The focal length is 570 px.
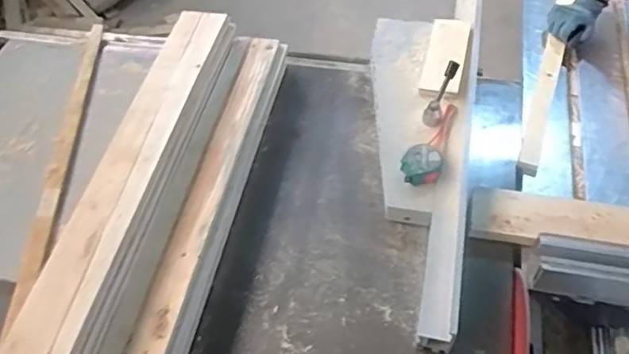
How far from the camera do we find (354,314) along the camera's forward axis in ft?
2.716

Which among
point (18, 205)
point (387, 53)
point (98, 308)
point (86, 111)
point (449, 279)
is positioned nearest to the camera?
point (98, 308)

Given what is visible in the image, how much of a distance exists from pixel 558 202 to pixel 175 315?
0.638 metres

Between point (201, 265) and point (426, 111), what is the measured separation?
466 mm

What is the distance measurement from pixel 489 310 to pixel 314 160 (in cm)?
37.7

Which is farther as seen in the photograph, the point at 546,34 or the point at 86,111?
the point at 546,34

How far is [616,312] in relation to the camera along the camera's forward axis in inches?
34.96

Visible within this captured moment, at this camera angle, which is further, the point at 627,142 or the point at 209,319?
the point at 627,142

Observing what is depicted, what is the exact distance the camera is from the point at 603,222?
90.0cm

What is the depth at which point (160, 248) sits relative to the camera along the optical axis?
0.785 metres

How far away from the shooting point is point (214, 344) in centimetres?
79.8

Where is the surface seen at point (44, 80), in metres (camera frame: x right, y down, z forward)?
(-0.458, -0.163, 0.964)

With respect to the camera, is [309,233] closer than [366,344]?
No

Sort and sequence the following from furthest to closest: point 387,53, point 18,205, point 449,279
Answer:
point 387,53, point 18,205, point 449,279

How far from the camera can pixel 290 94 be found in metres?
1.069

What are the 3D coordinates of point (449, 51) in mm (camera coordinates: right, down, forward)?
(253, -234, 1063)

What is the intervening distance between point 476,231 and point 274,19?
1.326m

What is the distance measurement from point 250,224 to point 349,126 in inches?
10.63

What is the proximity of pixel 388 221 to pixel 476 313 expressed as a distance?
194 millimetres

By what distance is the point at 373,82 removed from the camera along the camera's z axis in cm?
107.2

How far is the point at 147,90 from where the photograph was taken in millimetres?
865

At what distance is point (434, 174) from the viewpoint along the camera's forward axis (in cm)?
92.1

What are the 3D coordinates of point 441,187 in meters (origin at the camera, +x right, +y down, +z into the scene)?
(0.202, 0.017, 0.908)
